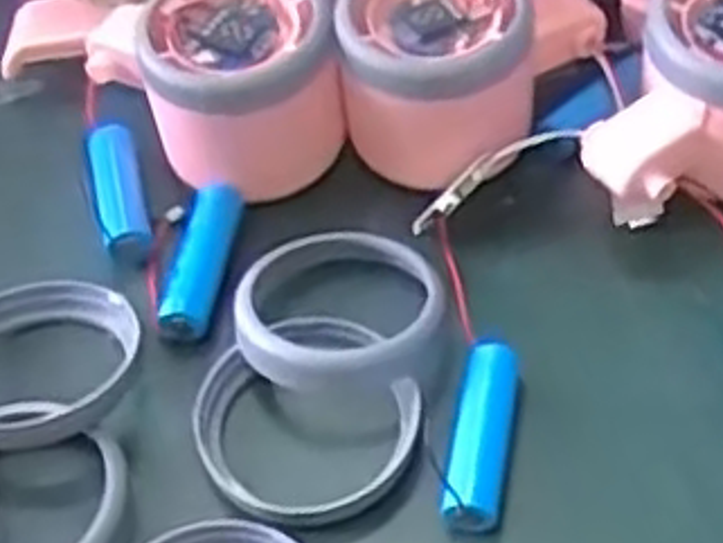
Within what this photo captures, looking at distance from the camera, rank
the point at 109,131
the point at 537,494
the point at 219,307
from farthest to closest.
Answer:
1. the point at 109,131
2. the point at 219,307
3. the point at 537,494

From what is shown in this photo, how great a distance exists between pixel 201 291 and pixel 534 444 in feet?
0.34

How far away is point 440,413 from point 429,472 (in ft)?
0.05

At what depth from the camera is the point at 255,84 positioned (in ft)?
1.18

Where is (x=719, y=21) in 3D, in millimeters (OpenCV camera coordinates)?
(101, -71, 357)

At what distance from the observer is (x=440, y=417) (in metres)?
0.33

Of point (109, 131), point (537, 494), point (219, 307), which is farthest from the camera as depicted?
point (109, 131)

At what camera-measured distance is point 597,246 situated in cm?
37.4

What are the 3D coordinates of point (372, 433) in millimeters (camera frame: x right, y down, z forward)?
(3, 43, 343)

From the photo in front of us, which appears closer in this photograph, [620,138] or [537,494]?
[537,494]

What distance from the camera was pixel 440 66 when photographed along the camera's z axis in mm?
360

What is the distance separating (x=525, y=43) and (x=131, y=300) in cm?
13.5

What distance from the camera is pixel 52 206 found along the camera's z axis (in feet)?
1.27

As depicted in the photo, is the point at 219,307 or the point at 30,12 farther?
the point at 30,12

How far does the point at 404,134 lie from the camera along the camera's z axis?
0.36m

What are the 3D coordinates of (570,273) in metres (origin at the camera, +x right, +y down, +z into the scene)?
(0.061, 0.001, 0.368)

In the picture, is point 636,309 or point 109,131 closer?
point 636,309

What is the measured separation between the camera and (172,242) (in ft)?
1.26

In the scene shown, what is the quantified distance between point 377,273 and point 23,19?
0.16m

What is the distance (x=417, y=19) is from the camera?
36.9cm

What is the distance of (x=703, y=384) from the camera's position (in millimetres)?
341

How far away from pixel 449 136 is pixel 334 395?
80 millimetres

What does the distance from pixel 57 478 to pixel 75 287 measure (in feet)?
0.19
